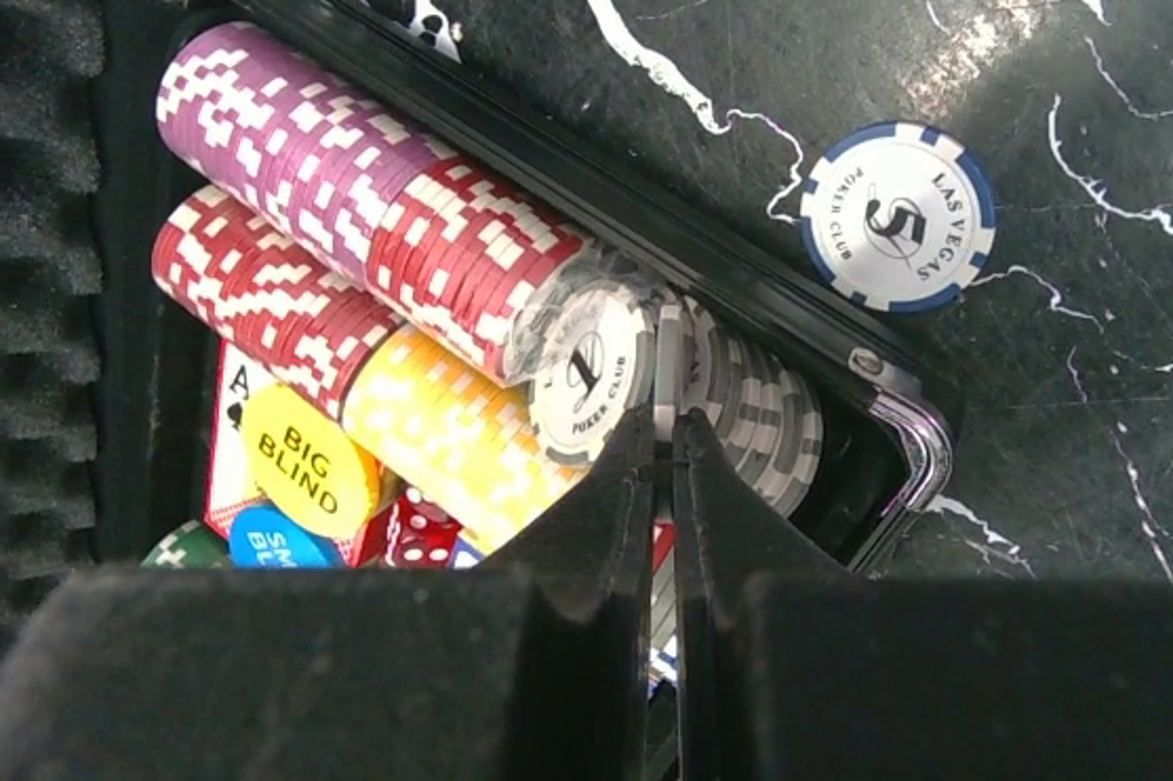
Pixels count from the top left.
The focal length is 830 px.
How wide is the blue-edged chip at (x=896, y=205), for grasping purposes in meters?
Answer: 0.039 m.
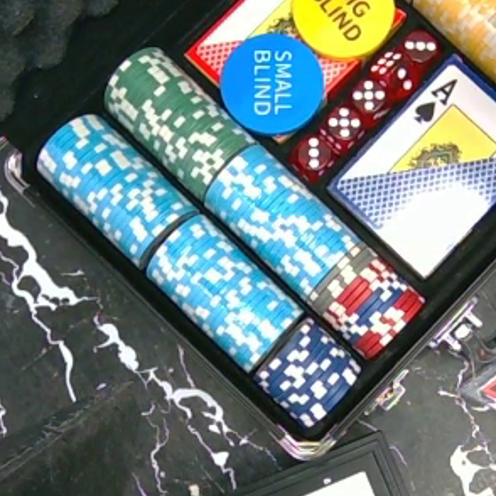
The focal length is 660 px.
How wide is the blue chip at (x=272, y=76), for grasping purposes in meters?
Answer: 0.049 m.
